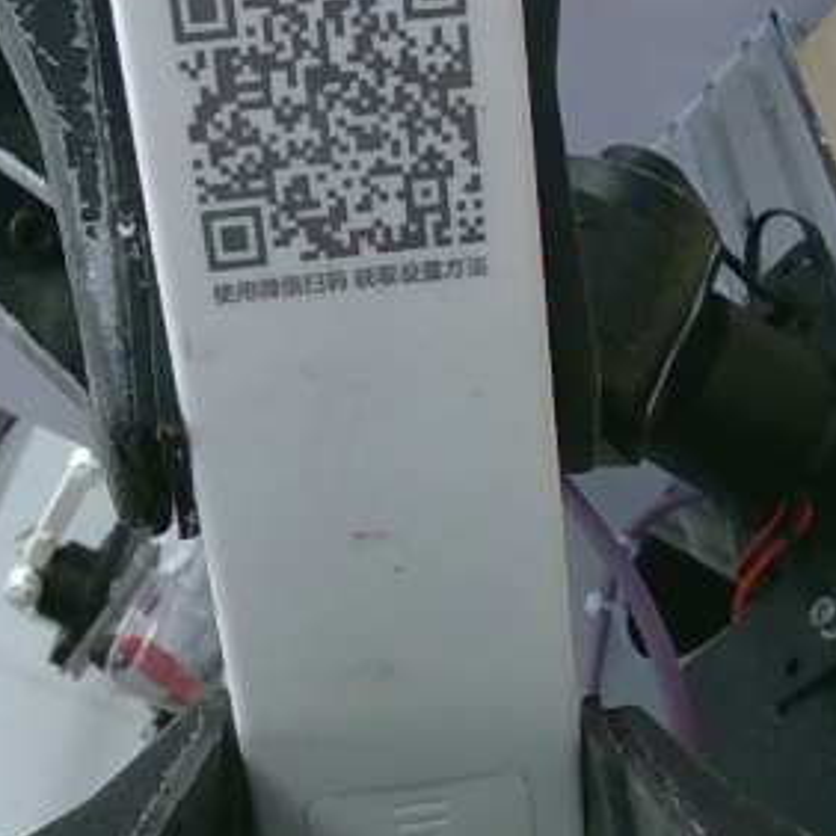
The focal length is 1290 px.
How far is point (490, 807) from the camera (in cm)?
12.8
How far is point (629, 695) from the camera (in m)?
0.49
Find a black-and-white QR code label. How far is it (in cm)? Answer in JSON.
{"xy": [327, 66], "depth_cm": 10.6}
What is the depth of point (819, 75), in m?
0.60
